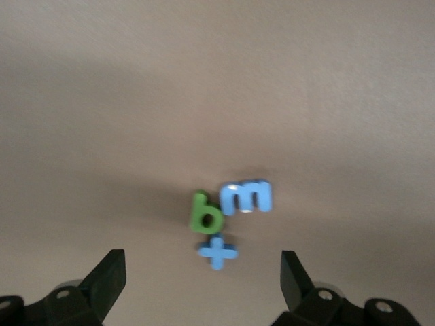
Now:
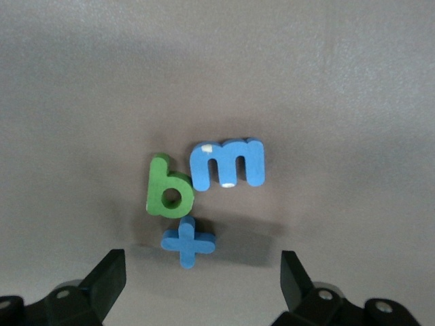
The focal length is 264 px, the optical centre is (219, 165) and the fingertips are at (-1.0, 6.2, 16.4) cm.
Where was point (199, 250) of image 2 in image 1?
[225, 256]
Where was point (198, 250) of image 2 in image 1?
[225, 256]
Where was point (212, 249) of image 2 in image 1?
[235, 256]
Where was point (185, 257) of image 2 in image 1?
[215, 261]
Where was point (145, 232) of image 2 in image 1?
[188, 244]
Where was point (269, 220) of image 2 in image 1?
[276, 235]
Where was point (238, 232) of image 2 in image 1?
[254, 244]
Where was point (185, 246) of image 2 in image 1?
[216, 253]
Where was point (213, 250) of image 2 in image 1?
[236, 256]
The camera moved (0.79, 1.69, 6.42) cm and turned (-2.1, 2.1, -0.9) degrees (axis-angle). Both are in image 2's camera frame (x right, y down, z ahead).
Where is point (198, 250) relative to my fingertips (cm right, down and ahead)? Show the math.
Match in image 1: (225, 256)
Lens distortion: small
Without the rotation = (225, 256) rotated by (2.1, -2.1, 0.9) degrees = (214, 245)
Parallax in x = 214 − 198 = 16 px
Pixels from centre = 214 − 219 = -5 px
Depth = (focal length × move right − pixels from centre × move ahead) ÷ parallax = (264 × 0.79 − (-5) × 6.42) ÷ 16 = (208.56 − (-32.1)) ÷ 16 = 240.66 ÷ 16 = 15.0 cm
Right of the camera = (x − centre x) × depth ÷ focal length = (198 − 219) × 15.0 ÷ 264 = -1.2 cm
Down from the camera = (y − centre y) × depth ÷ focal length = (250 − 165) × 15.0 ÷ 264 = 4.8 cm
Offset = (right, down, depth) − fingertips = (-1.2, 4.8, 15.0) − (-1.0, 6.2, 16.4) = (-0.2, -1.4, -1.4) cm
Between the fingers? maybe
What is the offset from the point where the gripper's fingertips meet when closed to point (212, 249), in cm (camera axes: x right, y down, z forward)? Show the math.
Match in image 1: (235, 256)
Lens distortion: small
Without the rotation = (235, 256) rotated by (2.1, -2.1, 0.9) degrees = (224, 245)
Parallax in x = 224 − 212 = 12 px
Pixels from centre = 224 − 219 = 5 px
Depth = (focal length × move right − pixels from centre × move ahead) ÷ parallax = (264 × 0.79 − 5 × 6.42) ÷ 12 = (208.56 − 32.1) ÷ 12 = 176.46 ÷ 12 = 14.7 cm
Right of the camera = (x − centre x) × depth ÷ focal length = (212 − 219) × 14.7 ÷ 264 = -0.4 cm
Down from the camera = (y − centre y) × depth ÷ focal length = (249 − 165) × 14.7 ÷ 264 = 4.7 cm
Offset = (right, down, depth) − fingertips = (-0.4, 4.7, 14.7) − (-1.0, 6.2, 16.4) = (0.6, -1.5, -1.7) cm
Between the fingers? maybe
